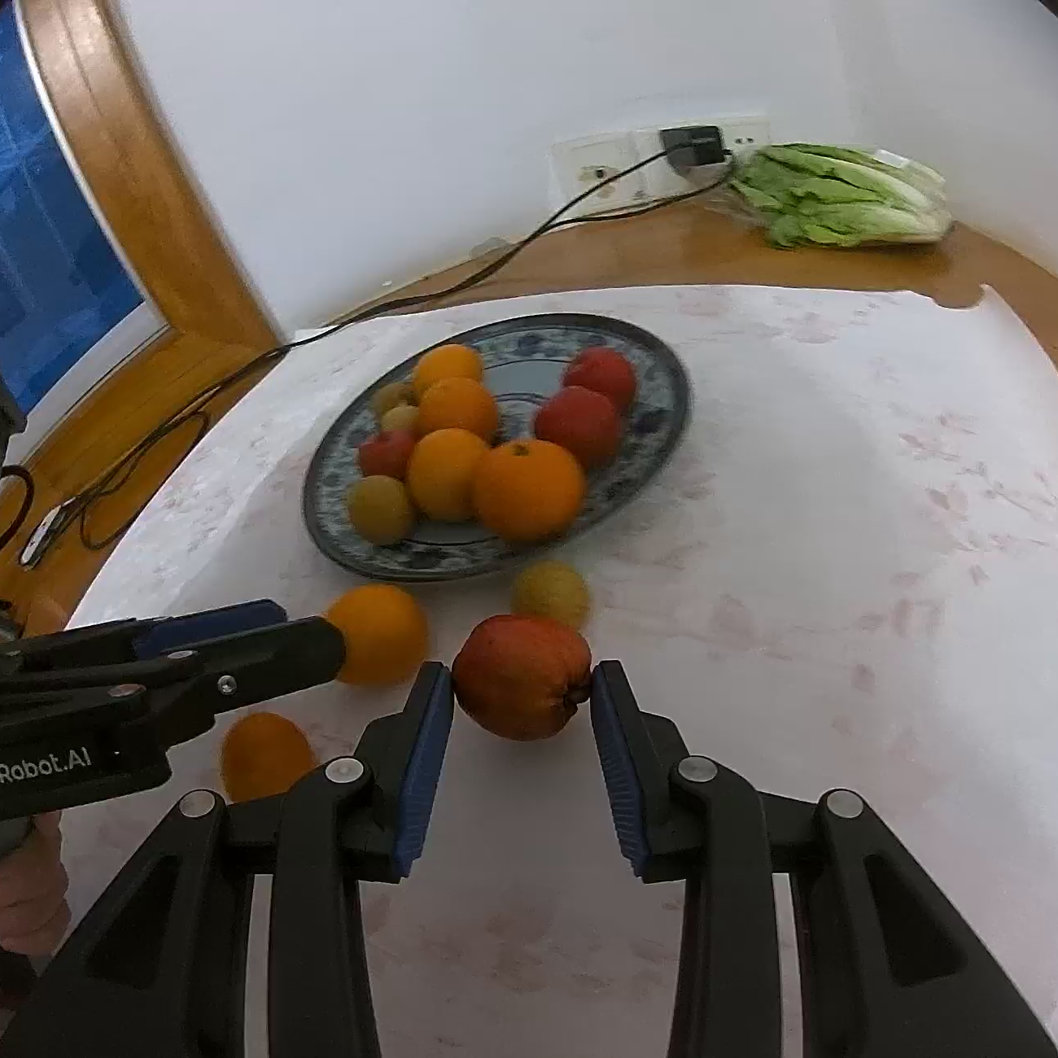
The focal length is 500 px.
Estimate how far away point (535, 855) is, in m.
0.113
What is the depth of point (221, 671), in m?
0.103
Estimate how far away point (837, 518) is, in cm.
14.6
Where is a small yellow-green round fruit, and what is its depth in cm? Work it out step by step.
Pixel: (548, 589)
Edge pixels: (513, 581), (590, 600)
Size in the image = √((590 − 513)² + (600 − 581)²) = 79 px
Actual size ≈ 2.3 cm
Depth = focal length × actual size / size in the image = 500 × 2.3 / 79 = 14.6 cm
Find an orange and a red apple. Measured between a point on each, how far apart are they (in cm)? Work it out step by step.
Orange: at (530, 487), depth ≈ 15.3 cm
Red apple: at (521, 674), depth ≈ 10.9 cm
Gap in the image plane ≈ 4.7 cm
Depth gap = 15.3 − 10.9 = 4.4 cm
Distance = √(gap in the image plane² + depth gap²) = √(4.7² + 4.4²) = 6.4 cm
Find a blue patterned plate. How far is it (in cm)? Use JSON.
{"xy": [530, 351], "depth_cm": 25.6}
